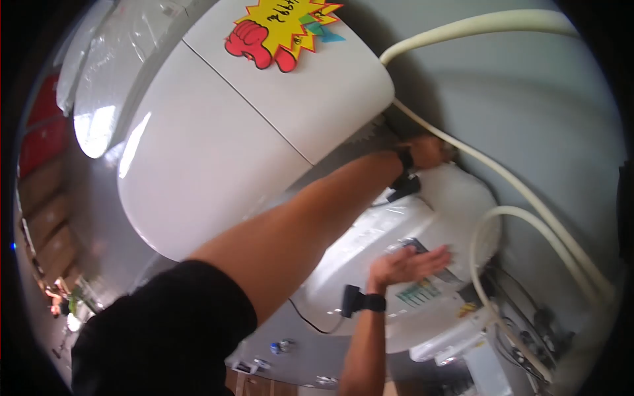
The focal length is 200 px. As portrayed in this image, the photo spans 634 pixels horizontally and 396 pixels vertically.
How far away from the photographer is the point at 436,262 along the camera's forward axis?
389 mm

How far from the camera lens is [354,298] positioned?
39.6 centimetres

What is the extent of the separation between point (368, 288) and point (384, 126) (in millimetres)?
606

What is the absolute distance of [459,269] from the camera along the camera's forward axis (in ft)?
1.357

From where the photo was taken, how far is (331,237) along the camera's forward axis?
0.241m

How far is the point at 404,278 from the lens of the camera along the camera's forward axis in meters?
0.411

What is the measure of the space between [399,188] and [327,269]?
0.255m

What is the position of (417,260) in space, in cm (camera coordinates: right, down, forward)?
(19.4, 10.0, 38.3)

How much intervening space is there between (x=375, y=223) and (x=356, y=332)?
22.7 cm

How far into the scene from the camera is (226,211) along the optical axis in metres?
0.361

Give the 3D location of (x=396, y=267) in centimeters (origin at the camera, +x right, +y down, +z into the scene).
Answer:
(15.1, 11.5, 39.2)

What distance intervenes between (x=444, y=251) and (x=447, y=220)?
0.077 metres

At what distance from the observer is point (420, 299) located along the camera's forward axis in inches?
20.64

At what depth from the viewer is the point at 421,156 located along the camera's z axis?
371mm

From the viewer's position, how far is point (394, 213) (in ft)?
1.286

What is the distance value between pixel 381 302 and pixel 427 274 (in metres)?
0.127

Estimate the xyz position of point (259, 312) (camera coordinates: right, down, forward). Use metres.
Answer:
(-0.052, 0.082, 0.146)
